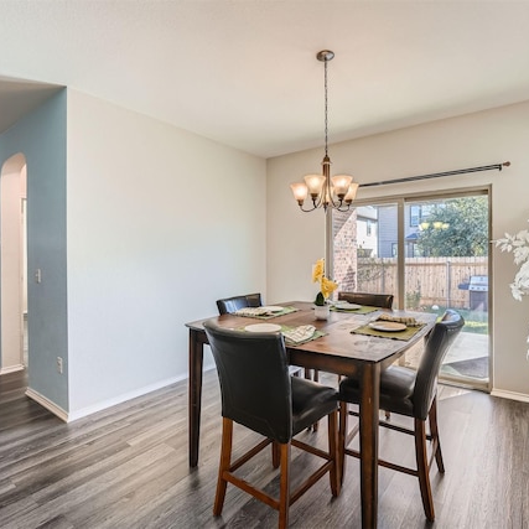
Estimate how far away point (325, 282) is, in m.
2.35
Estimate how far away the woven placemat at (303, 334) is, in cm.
191.2
